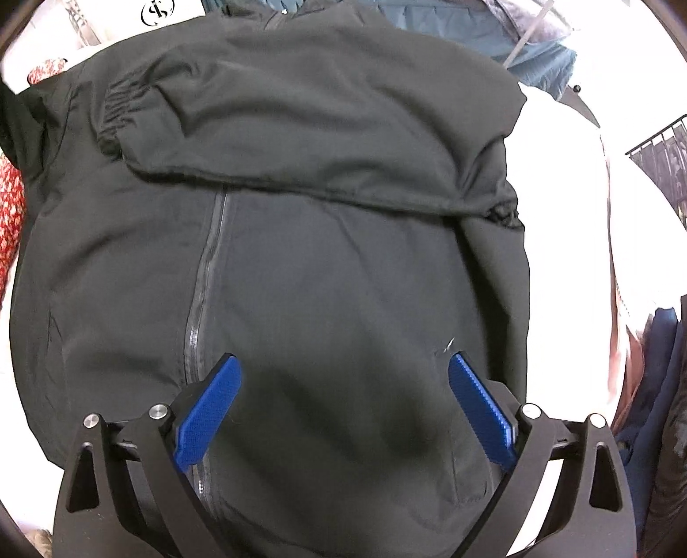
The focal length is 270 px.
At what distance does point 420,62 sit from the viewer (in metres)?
0.212

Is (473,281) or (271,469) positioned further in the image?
(473,281)

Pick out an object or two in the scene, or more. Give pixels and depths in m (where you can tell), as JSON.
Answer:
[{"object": "red floral-print cloth", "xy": [4, 221]}, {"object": "dark charcoal jacket", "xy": [322, 258], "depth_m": 0.207}]

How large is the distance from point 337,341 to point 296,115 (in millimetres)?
196

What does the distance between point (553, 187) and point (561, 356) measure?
0.220 m

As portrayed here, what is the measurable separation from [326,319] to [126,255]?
18.8cm

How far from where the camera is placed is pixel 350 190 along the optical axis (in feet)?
0.704

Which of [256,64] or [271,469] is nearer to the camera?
[271,469]

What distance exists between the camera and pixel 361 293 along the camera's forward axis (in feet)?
0.667

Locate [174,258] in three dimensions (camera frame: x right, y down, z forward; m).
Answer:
(-0.139, -0.017, 0.194)

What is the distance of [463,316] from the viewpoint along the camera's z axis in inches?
8.58

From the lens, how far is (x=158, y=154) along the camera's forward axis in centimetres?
20.4

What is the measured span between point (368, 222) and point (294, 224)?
2.31 inches

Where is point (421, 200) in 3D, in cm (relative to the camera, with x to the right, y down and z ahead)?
(6.3, -6.3, 20.8)

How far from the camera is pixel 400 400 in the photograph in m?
0.186

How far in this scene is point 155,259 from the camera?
0.627ft

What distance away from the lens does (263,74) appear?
0.211 m

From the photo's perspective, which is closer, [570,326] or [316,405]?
[316,405]
